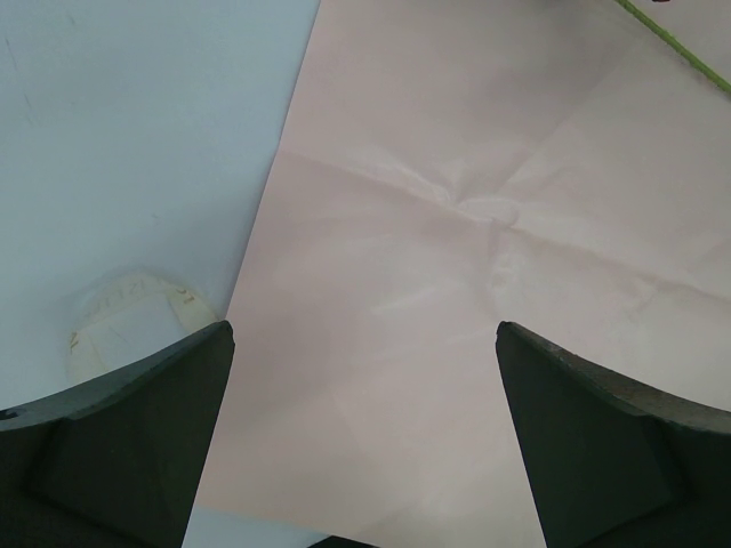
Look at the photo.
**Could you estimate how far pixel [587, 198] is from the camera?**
0.343 m

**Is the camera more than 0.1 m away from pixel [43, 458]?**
no

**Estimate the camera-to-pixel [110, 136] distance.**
0.303 m

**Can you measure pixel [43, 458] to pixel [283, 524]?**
0.325 m

